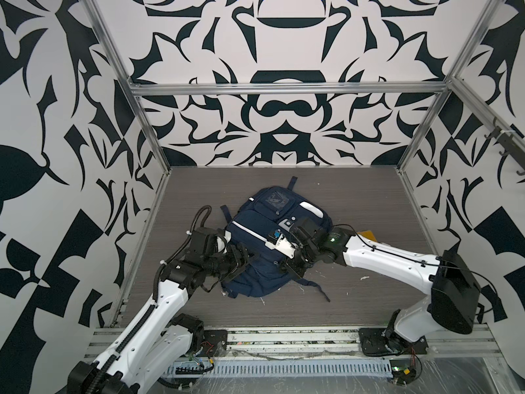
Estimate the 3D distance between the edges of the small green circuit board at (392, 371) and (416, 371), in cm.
6.6
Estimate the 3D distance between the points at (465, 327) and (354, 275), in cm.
46.1
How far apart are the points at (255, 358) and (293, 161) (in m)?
0.854
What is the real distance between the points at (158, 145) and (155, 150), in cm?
3.1
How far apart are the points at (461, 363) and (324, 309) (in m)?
0.409
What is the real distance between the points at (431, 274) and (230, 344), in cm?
61.0
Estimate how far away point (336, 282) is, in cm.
88.1
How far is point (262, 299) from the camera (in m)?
0.844
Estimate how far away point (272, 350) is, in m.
0.746
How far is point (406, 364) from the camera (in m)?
0.731
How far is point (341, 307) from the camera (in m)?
0.828
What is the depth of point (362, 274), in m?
0.892
